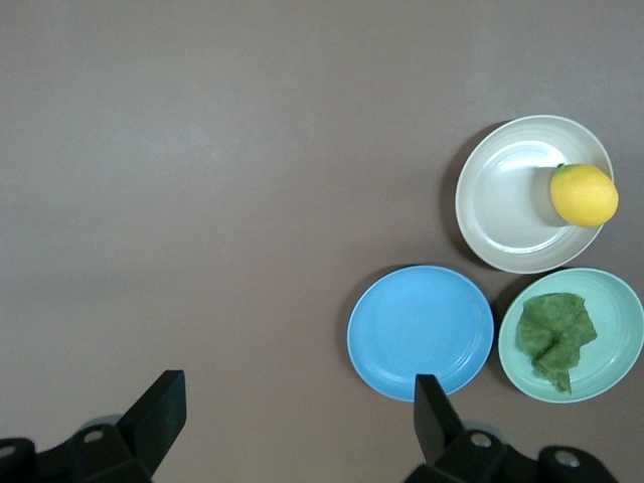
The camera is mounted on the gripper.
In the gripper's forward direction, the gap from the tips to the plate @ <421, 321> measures 369 mm.
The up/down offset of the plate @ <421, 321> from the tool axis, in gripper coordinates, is 75 mm down.
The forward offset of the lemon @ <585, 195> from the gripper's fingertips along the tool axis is 293 mm.
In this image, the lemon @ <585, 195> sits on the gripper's right.
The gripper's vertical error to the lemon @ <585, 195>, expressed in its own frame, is 95 mm up.
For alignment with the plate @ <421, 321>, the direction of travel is right.
